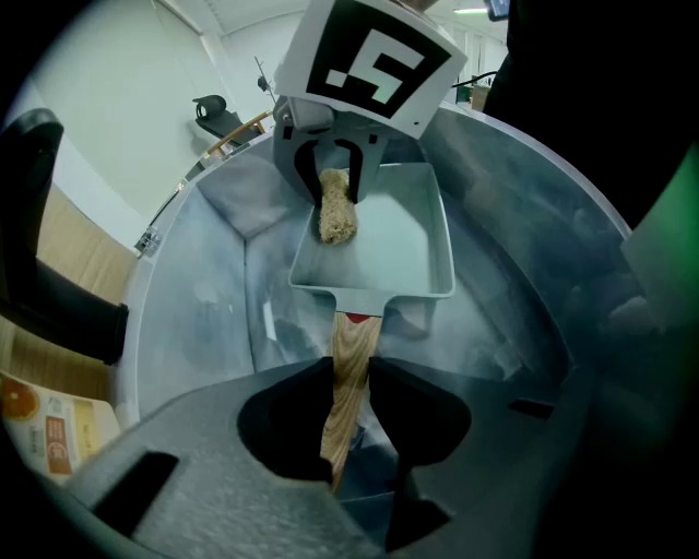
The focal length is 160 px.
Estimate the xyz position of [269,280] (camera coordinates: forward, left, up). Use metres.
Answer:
(0.221, 0.114, -0.004)

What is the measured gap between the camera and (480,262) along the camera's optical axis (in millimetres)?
163

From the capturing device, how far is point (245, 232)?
26.4cm

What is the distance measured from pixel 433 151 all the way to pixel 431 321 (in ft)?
0.778

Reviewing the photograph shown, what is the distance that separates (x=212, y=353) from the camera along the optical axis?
0.119 m

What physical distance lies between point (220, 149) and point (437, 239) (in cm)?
100.9

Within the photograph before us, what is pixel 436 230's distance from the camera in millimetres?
179

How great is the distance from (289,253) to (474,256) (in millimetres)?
244

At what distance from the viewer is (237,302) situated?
0.620ft

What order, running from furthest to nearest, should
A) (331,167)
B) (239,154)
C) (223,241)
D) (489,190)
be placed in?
(331,167), (223,241), (239,154), (489,190)

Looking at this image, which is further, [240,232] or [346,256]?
[240,232]

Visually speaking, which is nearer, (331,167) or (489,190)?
(489,190)

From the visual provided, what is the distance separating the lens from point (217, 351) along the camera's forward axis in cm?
12.7

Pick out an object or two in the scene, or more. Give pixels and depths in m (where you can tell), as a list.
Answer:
- printed carton [38, 427]
- steel sink [208, 306]: 0.138 m
- pale green rectangular pan [399, 246]: 0.193 m
- scrubber [336, 217]: 0.174 m

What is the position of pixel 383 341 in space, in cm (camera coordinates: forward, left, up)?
(15.5, -3.4, -6.3)

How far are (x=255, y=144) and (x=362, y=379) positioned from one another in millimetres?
287

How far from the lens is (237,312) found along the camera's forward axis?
0.181 m

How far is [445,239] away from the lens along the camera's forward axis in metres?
0.150
